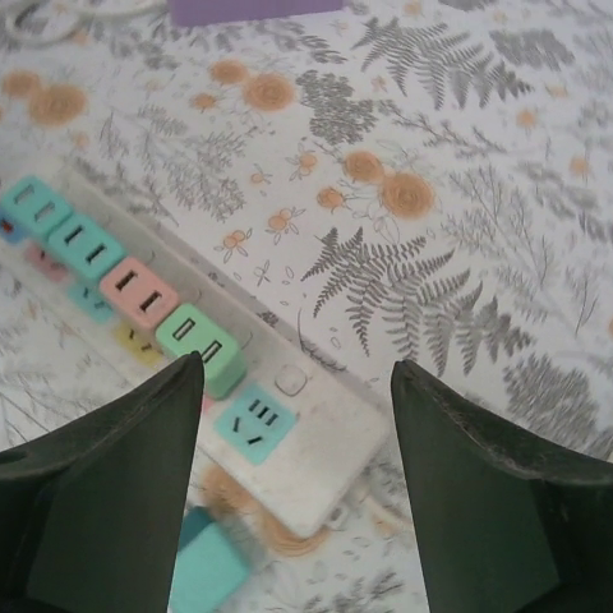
**Given the white power strip at 339,431, is the teal plug at 211,571 down or up from it in the picture?
A: up
B: down**
B

**Which side of the white power strip at 339,431 are the jaws on in the picture, left or right?
A: right
B: left**
B

**what sideways direction should the teal plug at 211,571 move in to be centred in the image horizontally?
A: right
B: left**
A

